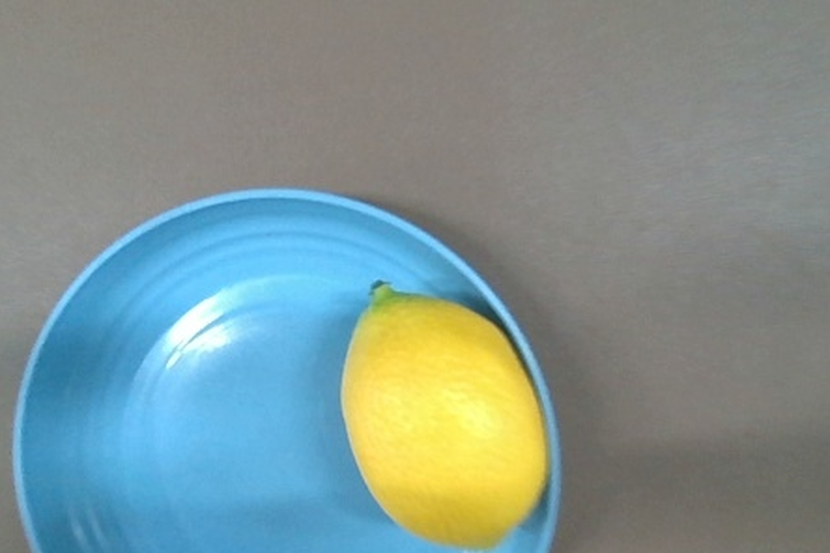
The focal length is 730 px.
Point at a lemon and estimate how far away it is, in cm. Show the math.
Position in the image: (443, 423)
Edge pixels: (417, 535), (474, 310)
Apparent size = sqrt((474 - 417)^2 + (535 - 310)^2) = 232 px
Physical size: about 7.0 cm
Distance from the camera = focal length * physical size / apparent size = 730 * 7.0 / 232 = 22.0 cm
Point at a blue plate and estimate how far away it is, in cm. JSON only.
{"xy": [180, 479], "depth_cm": 26.7}
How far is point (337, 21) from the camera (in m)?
0.259
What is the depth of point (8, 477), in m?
0.288
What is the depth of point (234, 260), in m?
0.255
